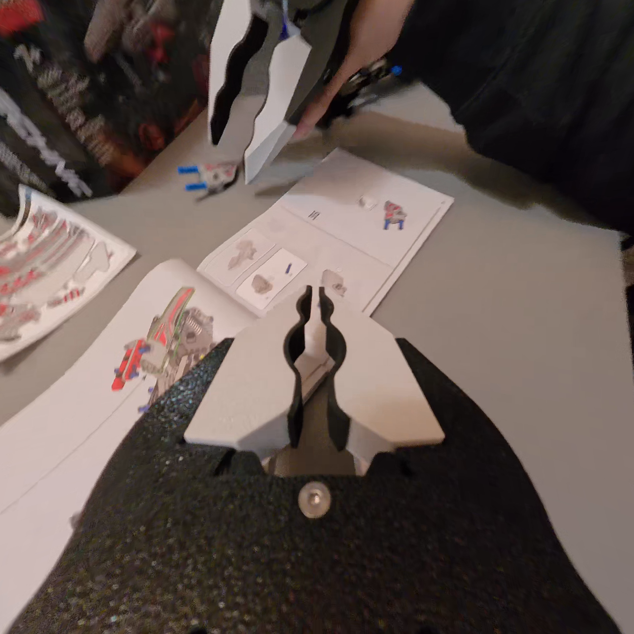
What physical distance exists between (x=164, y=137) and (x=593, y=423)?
41.7cm

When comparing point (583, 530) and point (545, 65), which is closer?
point (583, 530)

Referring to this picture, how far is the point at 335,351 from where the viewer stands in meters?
0.105

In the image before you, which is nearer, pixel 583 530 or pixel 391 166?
pixel 583 530

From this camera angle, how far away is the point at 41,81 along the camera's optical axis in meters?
0.172

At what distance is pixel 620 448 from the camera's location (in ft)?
0.509

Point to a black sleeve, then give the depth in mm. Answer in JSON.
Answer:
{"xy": [514, 103], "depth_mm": 181}

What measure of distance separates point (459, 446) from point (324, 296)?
81 millimetres

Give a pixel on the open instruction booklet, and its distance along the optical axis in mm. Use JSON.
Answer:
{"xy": [343, 240], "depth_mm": 221}

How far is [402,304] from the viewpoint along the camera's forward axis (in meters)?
0.197

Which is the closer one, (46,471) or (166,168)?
(46,471)

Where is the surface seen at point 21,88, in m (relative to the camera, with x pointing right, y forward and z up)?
(-0.186, 0.168, 0.144)

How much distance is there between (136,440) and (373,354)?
7.0 cm

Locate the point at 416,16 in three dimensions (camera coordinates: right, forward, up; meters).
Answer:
(0.062, 0.167, 0.188)

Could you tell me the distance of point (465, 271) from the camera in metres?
0.209

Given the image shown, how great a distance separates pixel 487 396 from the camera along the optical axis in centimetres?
16.8

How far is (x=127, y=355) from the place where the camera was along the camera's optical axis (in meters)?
0.168

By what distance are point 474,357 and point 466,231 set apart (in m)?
0.113

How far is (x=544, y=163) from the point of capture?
8.29 inches
